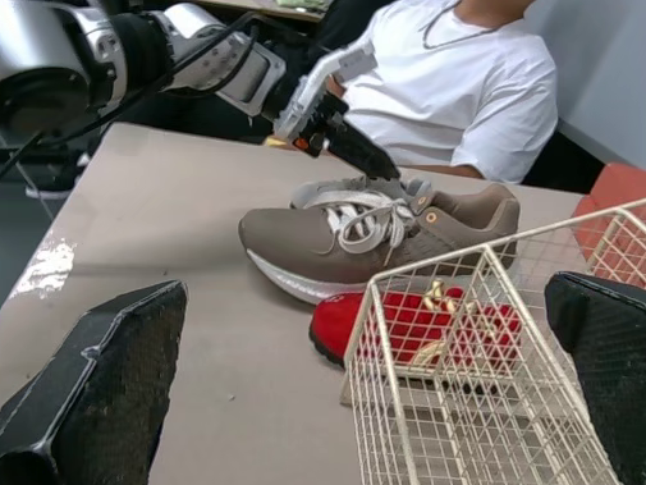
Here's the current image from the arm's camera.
Relative to the camera, the spot at x=337, y=360 sits at a depth of 36.3 centimetres.
The z-distance from the camera to the spot at x=489, y=53 is 90.1 centimetres.
Of the two, the spot at x=618, y=437 and the spot at x=354, y=135, the farther is the spot at x=354, y=135.
The depth of the spot at x=443, y=49 is 93.4 centimetres.
The straight-line distance between the spot at x=443, y=49 and the spot at x=354, y=135 is 58.0 centimetres.
Relative to the camera, the spot at x=137, y=243 sits at a depth of 45.7 centimetres.
